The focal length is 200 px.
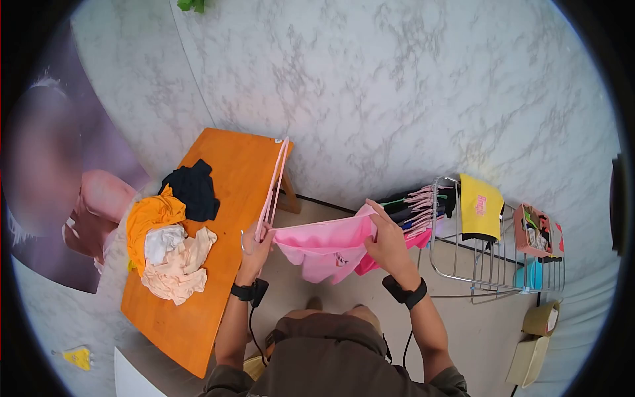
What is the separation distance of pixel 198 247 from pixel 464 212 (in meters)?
1.103

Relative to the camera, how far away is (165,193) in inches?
30.24

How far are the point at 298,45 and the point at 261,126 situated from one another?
54.0 centimetres

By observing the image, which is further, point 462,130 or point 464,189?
point 464,189

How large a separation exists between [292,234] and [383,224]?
24.6 centimetres

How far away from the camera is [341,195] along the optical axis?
1.420 metres

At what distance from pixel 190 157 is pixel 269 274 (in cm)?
100.1

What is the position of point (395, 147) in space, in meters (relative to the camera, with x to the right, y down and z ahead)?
(0.367, -0.269, 0.878)

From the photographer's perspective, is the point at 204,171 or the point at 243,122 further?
the point at 243,122

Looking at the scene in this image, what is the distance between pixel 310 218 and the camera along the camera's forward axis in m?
1.660

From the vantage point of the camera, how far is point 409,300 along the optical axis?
1.000 feet

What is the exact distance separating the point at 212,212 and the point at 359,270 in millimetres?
951

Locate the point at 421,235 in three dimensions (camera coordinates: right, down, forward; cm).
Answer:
(55.1, 16.4, 96.9)

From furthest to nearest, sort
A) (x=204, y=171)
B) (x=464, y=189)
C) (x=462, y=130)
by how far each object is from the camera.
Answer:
(x=204, y=171)
(x=464, y=189)
(x=462, y=130)

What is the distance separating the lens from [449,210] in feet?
3.354

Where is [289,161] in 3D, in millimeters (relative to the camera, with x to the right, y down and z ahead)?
(-174, -277, 1275)

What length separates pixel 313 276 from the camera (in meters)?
0.793

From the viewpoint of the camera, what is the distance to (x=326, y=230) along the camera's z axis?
48.4 centimetres

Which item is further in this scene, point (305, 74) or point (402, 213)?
point (402, 213)

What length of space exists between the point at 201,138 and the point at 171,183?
319 millimetres

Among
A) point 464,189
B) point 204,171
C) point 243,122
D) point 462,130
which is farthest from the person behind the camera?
point 243,122

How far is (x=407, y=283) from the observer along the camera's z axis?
317 millimetres

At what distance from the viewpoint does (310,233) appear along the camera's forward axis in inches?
20.24
